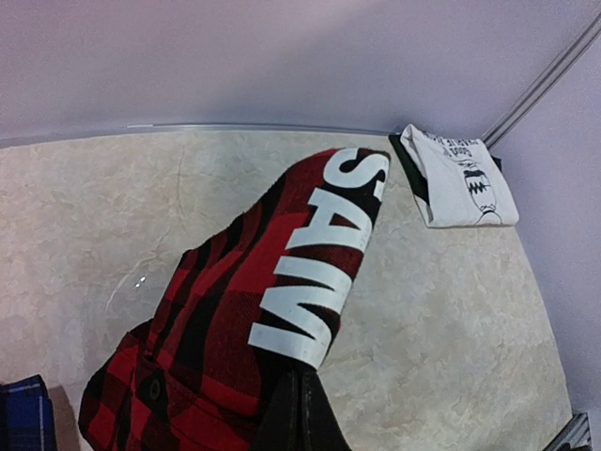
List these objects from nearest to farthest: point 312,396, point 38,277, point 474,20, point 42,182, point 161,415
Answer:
point 312,396
point 161,415
point 38,277
point 42,182
point 474,20

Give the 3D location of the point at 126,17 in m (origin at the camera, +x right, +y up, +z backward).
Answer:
(-0.214, 0.253, -0.304)

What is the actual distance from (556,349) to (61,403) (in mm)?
856

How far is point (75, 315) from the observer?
0.307 m

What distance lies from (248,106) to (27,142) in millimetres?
385

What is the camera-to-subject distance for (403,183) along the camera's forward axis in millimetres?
561

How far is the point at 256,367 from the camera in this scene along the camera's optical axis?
9.6 cm

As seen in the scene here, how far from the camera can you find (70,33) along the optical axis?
0.290 meters

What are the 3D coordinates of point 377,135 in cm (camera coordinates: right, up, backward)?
(15.5, 16.7, -60.3)

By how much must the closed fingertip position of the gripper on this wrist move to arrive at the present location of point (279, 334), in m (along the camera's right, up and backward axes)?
(-0.006, 0.016, -0.005)

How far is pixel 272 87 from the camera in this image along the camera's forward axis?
1.567 ft

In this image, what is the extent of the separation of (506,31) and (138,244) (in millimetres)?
685

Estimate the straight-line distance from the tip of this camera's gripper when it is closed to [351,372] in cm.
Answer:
32.2

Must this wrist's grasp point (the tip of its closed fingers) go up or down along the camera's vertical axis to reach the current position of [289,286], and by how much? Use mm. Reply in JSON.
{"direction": "up", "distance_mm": 31}

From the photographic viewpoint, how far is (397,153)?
1.944 feet

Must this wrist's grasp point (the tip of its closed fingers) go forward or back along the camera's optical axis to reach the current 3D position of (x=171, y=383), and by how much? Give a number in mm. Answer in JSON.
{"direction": "forward", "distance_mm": 24}

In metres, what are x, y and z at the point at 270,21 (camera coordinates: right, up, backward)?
(-0.036, 0.264, -0.368)

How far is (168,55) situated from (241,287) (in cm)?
39.3

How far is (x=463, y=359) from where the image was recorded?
0.425m

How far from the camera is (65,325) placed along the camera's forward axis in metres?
0.298

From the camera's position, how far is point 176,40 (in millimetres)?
358

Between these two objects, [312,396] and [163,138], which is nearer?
[312,396]

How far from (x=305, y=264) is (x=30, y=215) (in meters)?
0.441

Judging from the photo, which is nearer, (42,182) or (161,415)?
(161,415)

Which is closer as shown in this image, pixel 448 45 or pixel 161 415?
pixel 161 415

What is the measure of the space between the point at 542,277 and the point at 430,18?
2.007 feet

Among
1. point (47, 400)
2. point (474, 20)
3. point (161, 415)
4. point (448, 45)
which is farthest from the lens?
point (448, 45)
